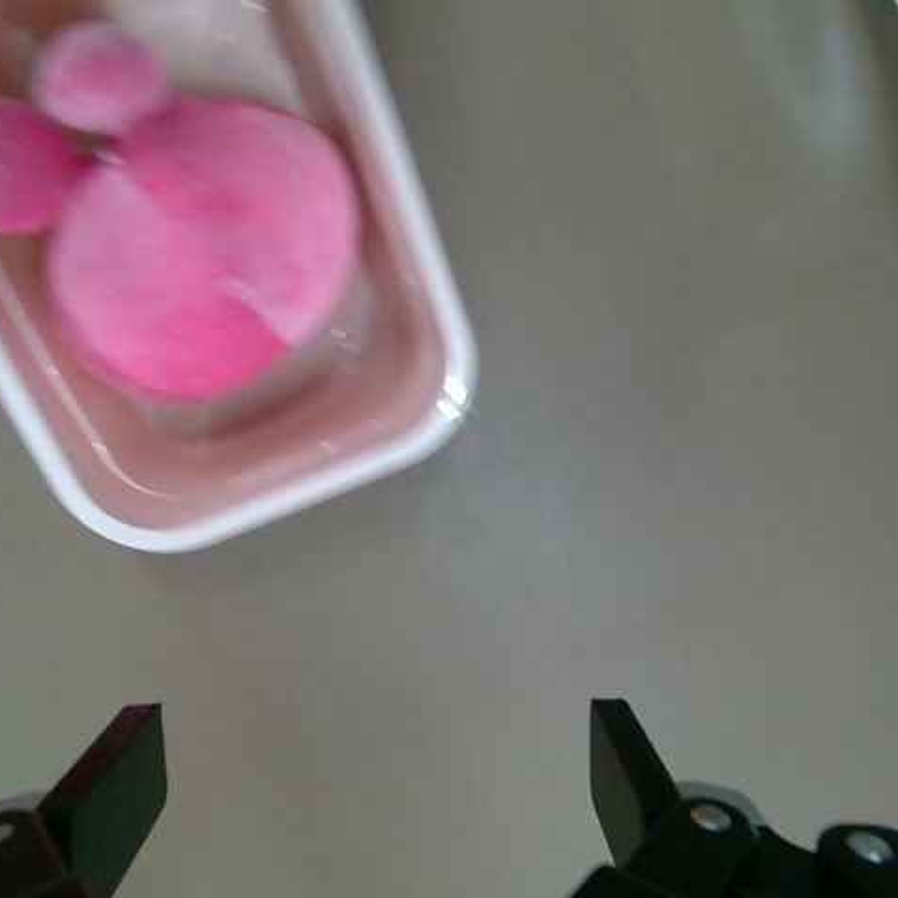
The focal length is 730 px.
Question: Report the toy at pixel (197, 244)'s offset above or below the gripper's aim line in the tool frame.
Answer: Up by 13.8 cm

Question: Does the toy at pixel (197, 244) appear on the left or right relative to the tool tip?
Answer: Left

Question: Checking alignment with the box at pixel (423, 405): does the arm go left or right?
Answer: Right

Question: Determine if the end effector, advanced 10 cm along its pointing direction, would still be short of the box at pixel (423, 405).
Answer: Yes

